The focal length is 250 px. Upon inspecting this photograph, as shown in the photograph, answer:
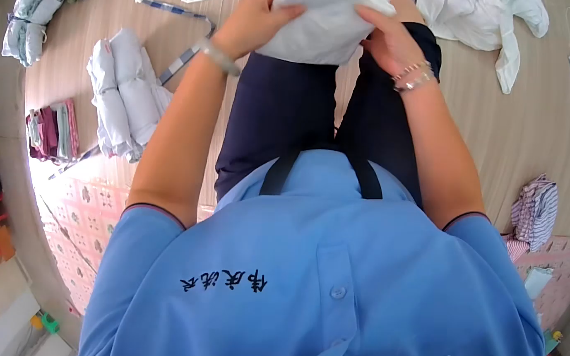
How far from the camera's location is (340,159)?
1.170 ft

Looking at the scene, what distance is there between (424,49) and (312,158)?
0.30 metres

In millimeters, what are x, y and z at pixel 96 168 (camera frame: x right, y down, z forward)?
(-794, -41, 858)

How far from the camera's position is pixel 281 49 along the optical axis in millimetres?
319

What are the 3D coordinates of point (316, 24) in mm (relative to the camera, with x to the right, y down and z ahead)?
(42, -200, 285)

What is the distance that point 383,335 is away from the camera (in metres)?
0.14

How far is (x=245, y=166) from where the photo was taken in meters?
0.41

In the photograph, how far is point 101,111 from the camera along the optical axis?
1.917 feet

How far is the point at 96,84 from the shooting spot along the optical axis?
0.57 m

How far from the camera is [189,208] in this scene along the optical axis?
30.8 cm

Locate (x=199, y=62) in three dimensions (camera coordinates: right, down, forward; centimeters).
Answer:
(-9.8, -13.3, 25.9)

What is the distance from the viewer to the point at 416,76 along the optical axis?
0.30 m

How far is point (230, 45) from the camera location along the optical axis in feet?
0.80
